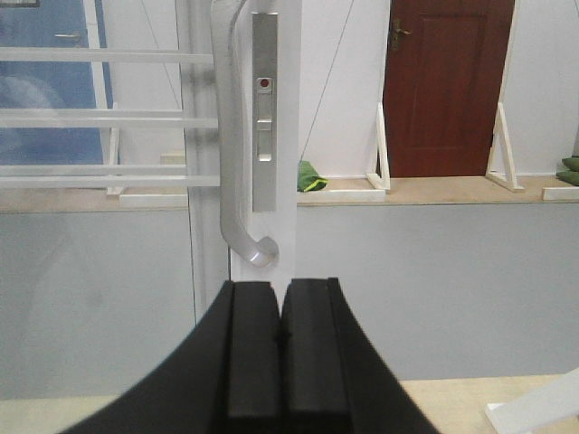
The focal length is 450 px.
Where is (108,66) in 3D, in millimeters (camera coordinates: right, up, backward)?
(-179, 137, -479)

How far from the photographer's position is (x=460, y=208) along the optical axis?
2750mm

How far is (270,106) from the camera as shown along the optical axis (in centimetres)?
48.1

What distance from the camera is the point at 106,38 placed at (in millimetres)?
471

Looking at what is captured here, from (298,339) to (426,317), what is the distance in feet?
5.752

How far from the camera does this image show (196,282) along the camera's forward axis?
1.787ft

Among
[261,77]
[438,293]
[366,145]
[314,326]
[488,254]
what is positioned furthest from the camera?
[366,145]

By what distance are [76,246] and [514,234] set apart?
237.2 centimetres

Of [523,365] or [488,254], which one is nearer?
[523,365]

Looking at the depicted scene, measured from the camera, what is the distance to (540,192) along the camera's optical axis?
116.88 inches

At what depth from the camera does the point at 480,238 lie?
7.730 ft

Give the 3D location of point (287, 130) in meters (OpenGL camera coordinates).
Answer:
(0.011, 0.072, -0.491)

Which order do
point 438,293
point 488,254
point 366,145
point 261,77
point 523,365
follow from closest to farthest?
point 261,77 < point 523,365 < point 438,293 < point 488,254 < point 366,145

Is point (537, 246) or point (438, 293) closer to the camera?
point (438, 293)

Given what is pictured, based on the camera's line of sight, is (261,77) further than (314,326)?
Yes

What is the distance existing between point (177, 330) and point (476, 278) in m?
1.728

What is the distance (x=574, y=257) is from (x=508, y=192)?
0.910 meters

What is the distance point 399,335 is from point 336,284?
1.597 meters

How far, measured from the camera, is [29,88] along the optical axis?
1.586ft

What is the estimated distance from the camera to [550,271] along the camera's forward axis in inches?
79.74

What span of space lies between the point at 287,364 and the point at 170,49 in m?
0.432

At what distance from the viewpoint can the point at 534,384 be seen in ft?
4.379

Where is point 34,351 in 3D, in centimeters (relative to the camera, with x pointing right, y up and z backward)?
(-33.0, -21.2, -61.7)
